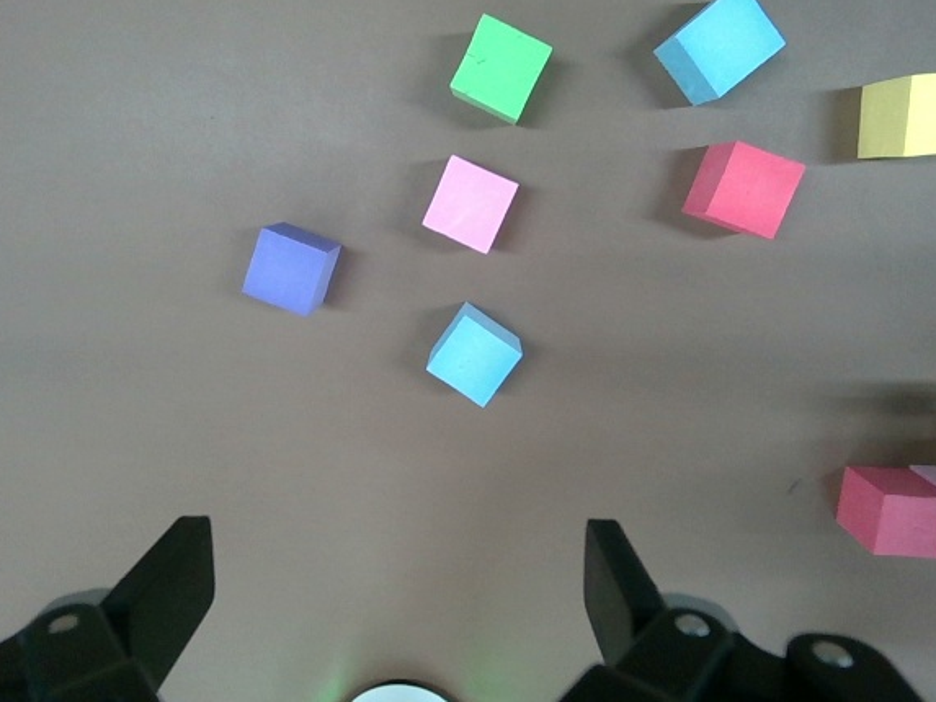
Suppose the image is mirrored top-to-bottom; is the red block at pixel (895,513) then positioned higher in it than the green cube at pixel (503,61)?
yes
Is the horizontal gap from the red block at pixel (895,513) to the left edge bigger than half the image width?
yes
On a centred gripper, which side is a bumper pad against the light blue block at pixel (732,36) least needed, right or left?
left
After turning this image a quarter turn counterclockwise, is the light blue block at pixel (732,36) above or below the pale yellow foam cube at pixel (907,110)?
below
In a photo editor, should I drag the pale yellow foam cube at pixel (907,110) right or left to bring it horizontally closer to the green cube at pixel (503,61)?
left
